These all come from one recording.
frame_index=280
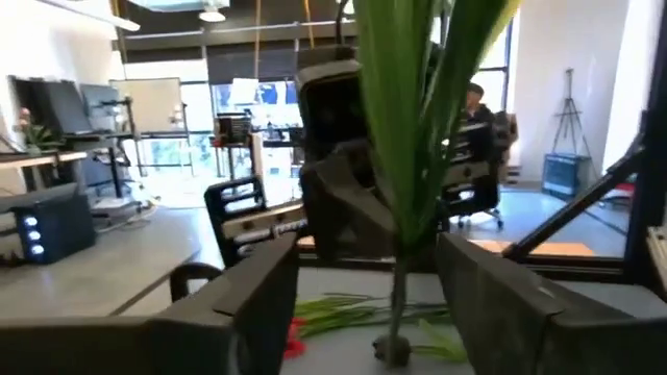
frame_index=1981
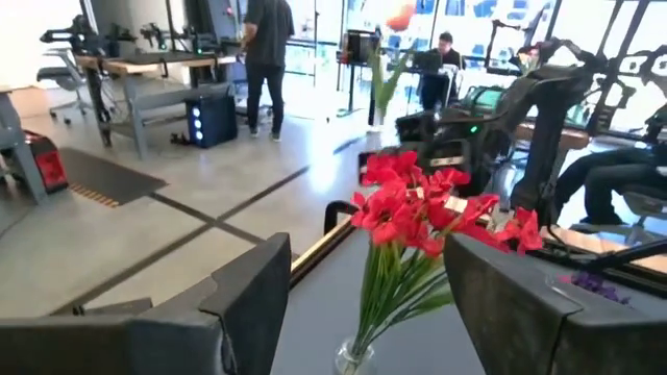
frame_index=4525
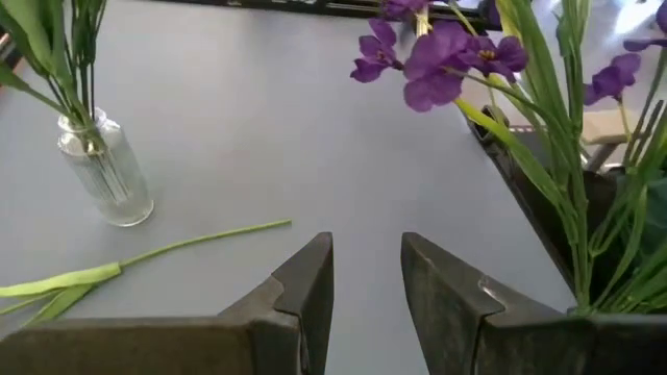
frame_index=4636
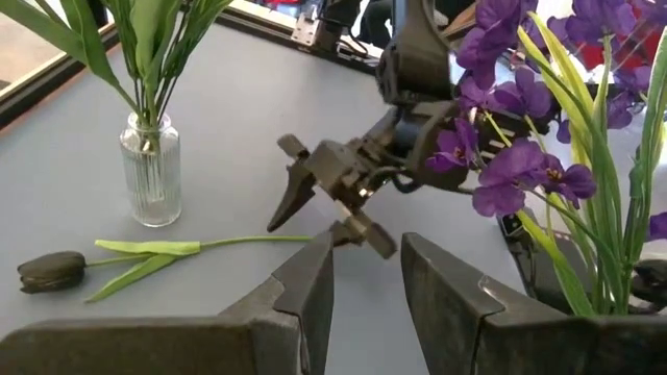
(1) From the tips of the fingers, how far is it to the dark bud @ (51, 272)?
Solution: About 12.9in.
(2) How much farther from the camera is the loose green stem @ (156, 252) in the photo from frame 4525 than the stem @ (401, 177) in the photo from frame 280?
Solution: 9.5in.
